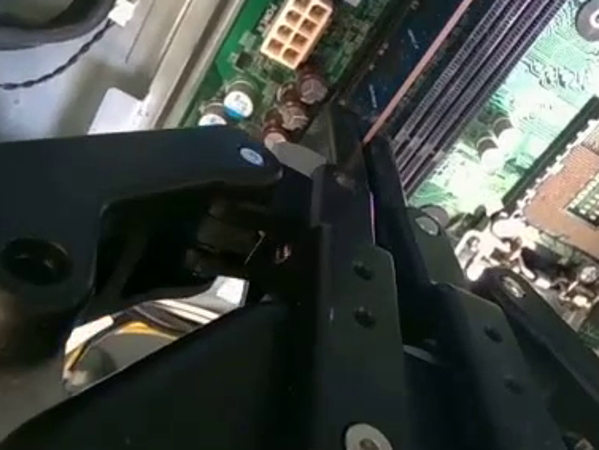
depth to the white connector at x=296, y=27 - 5.7 inches
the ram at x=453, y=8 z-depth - 5.0 inches
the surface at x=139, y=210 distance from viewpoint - 3.5 inches
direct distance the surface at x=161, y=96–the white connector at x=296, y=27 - 2.1 inches
